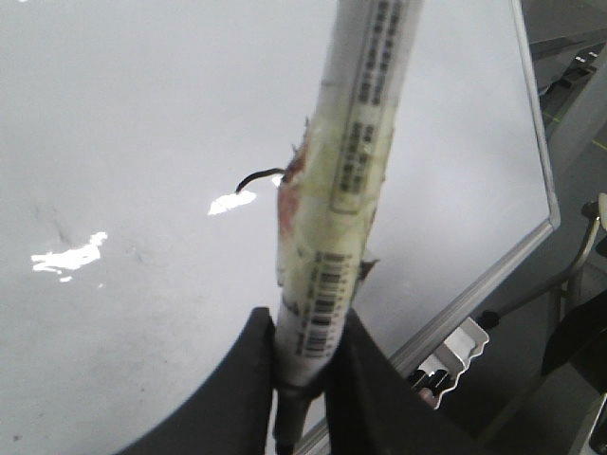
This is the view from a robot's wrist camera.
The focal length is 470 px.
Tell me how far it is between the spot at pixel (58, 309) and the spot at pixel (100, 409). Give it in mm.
Straight line: 42 millimetres.
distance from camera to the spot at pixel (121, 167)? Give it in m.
The camera is 0.190 metres from the spot at pixel (121, 167).
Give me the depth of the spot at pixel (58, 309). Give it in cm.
The depth is 17.1 centimetres.
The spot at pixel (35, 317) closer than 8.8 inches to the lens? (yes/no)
Yes
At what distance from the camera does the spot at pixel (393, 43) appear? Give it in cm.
7.1 centimetres from the camera.
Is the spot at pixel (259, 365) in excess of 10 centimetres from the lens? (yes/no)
No
